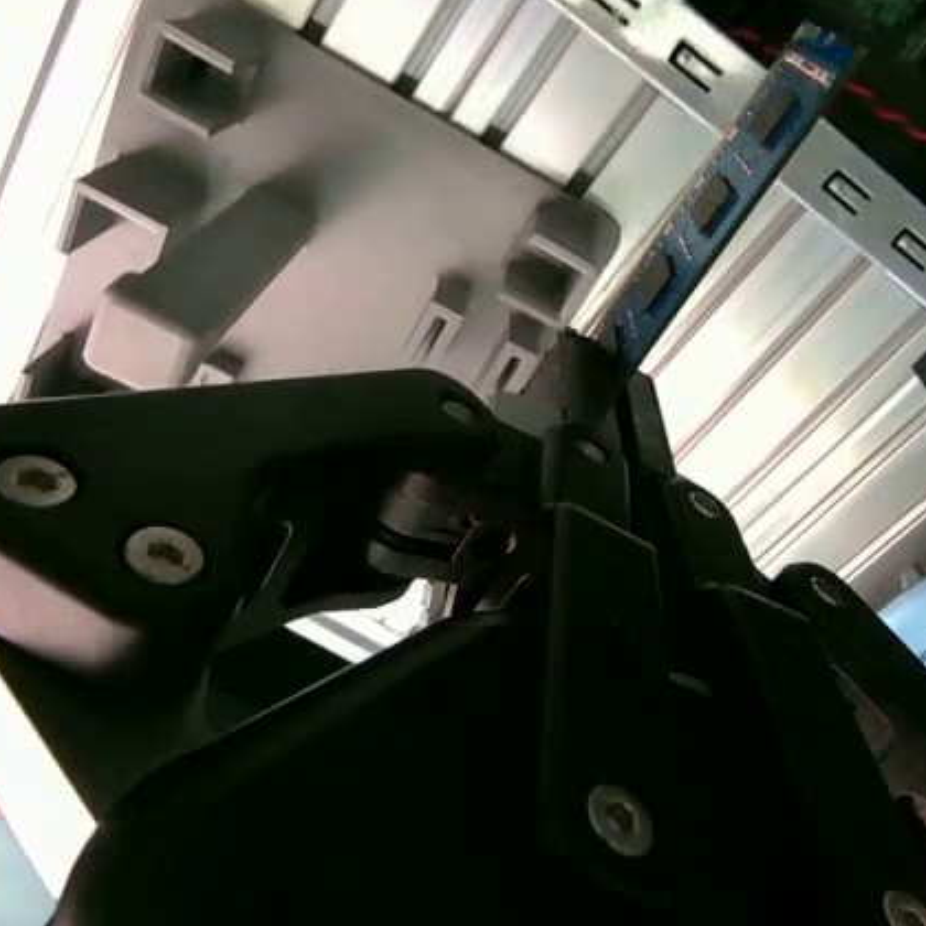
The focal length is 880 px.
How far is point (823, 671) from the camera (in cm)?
9.6
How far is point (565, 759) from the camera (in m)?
0.070
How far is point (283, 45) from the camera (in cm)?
33.4
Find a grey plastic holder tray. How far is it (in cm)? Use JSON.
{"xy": [278, 219], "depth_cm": 35.2}
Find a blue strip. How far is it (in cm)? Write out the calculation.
Location: (812, 69)
Endpoints: (612, 349), (834, 36)
Size in pixels = sqrt((834 - 612)**2 + (349 - 36)**2) = 384 px
Real size ~ 6.2 cm
Distance = focal length * real size / size in pixels = 880 * 6.2 / 384 = 14.2 cm
